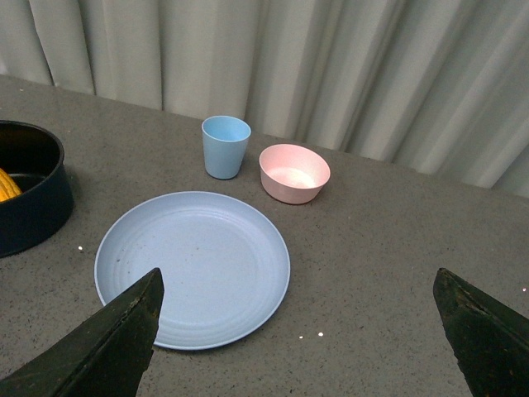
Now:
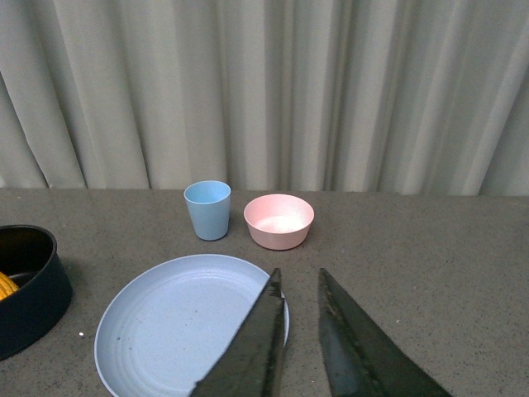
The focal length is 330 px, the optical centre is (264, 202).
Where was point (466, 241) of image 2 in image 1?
[470, 233]
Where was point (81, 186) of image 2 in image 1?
[89, 92]
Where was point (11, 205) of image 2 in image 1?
[12, 97]
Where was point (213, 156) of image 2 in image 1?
[236, 90]
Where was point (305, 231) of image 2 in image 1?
[317, 190]
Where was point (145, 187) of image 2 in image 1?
[158, 107]
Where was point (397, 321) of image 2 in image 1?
[390, 296]
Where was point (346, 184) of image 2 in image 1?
[364, 150]
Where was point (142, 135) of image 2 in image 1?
[164, 50]
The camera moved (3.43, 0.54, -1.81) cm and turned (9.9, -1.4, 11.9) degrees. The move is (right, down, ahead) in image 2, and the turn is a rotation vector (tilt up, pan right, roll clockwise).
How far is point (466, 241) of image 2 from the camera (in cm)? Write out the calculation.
Same point in image 1: (470, 233)
Lens distortion: small
With the camera's turn undone = (470, 233) rotated by (-9.9, 1.4, -11.9) degrees = (494, 246)
Disparity in x = 494 - 466 = 28 px
Pixels from centre = 494 - 264 = 230 px
Depth = (focal length * move right - pixels from centre * move ahead) / disparity = (330 * 3.43 - 230 * (-1.81)) / 28 = (1131.9 - (-416.3)) / 28 = 1548.2 / 28 = 55.3 cm
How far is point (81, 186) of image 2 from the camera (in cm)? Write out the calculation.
Same point in image 1: (89, 92)
Lens distortion: small
With the camera's turn undone = (89, 92) rotated by (-9.9, 1.4, -11.9) degrees = (92, 188)
Disparity in x = 92 - 81 = 11 px
Pixels from centre = 92 - 264 = -172 px
Depth = (focal length * move right - pixels from centre * move ahead) / disparity = (330 * 3.43 - (-172) * (-1.81)) / 11 = (1131.9 - 311.32) / 11 = 820.58 / 11 = 74.6 cm
